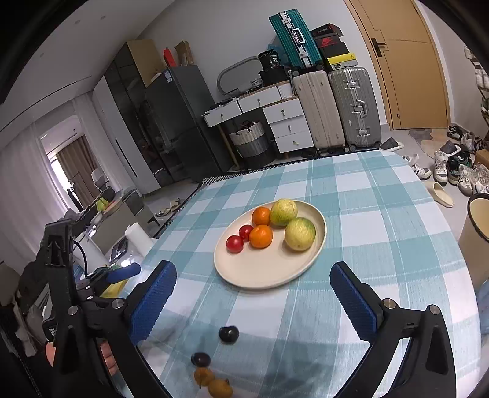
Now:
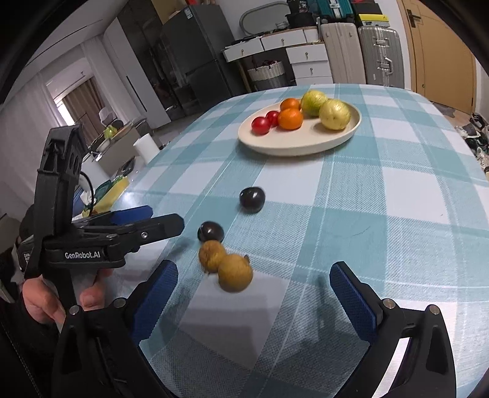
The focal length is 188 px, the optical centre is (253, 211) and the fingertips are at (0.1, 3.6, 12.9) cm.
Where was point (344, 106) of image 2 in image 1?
[308, 226]
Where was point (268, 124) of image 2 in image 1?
[241, 242]
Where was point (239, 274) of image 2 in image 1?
[223, 394]
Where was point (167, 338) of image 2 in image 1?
out of view
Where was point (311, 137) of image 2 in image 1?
[279, 258]
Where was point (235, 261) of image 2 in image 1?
[219, 386]
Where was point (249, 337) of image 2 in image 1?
out of view
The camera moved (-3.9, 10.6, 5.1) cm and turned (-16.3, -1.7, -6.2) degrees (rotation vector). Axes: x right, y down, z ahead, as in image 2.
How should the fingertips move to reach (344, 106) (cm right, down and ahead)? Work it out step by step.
In image 1: (308, 226)
Lens distortion: too large to triangulate
Depth ≈ 22.2 cm
Right of the camera ≈ 13.5 cm
Down from the camera ≈ -15.6 cm
From the fingertips = (right, down, depth) − fingertips = (13.5, -15.6, 22.2) − (0.1, 3.6, 12.9) = (13.4, -19.2, 9.3) cm
If I closed now, would that point be between the fingertips? no
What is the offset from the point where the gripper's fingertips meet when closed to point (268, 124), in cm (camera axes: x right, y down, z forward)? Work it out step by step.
In image 1: (241, 242)
Lens distortion: too large to triangulate
Depth ≈ 29.5 cm
Right of the camera ≈ 2.5 cm
Down from the camera ≈ -14.9 cm
From the fingertips = (right, down, depth) − fingertips = (2.5, -14.9, 29.5) − (0.1, 3.6, 12.9) = (2.4, -18.5, 16.6) cm
If I closed now, would that point be between the fingertips? no
